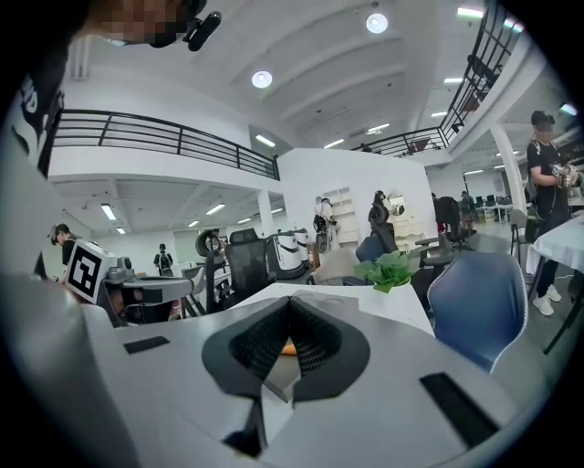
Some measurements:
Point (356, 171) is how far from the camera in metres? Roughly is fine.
3.0 m
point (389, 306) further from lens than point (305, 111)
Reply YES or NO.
NO
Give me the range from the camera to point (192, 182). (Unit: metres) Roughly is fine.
2.3 m
